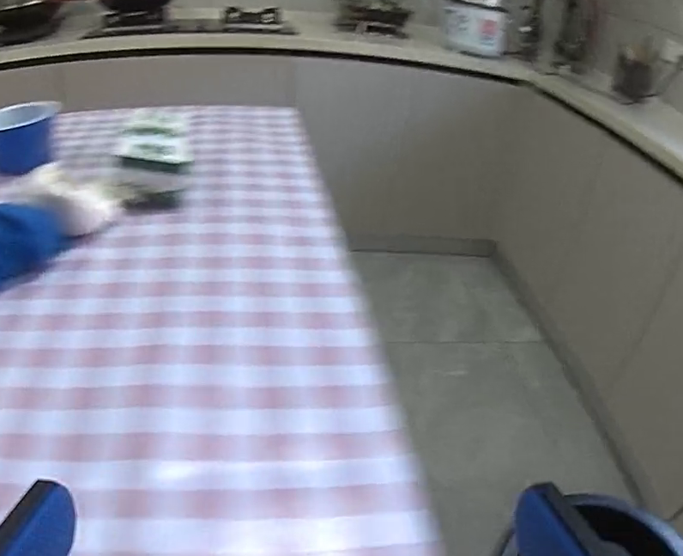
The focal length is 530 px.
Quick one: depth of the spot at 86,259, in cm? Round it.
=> 30 cm
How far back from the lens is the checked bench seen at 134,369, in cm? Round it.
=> 23 cm
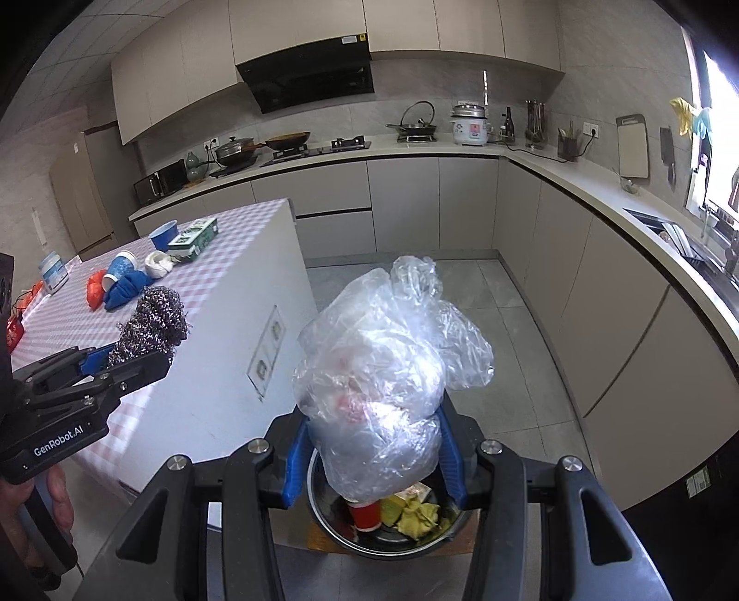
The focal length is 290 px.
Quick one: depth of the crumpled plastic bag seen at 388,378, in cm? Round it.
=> 9 cm
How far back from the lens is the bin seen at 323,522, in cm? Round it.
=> 28 cm
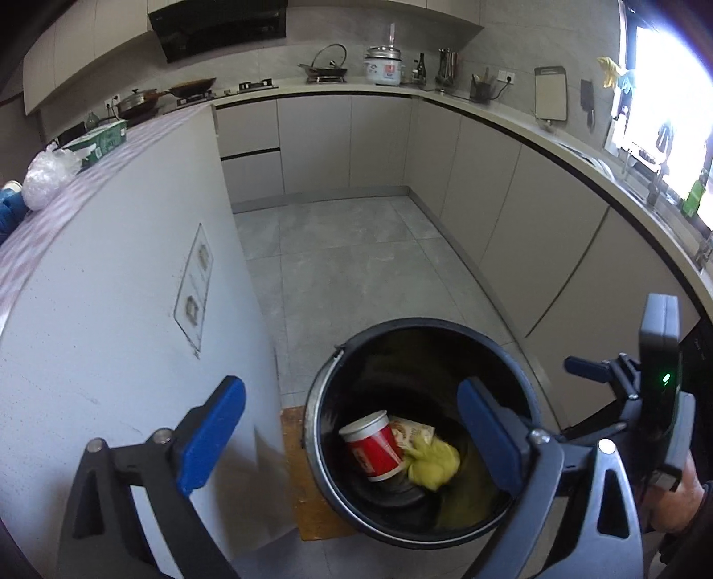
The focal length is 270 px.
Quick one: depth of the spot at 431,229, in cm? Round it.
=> 157 cm
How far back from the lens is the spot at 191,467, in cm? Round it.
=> 6 cm
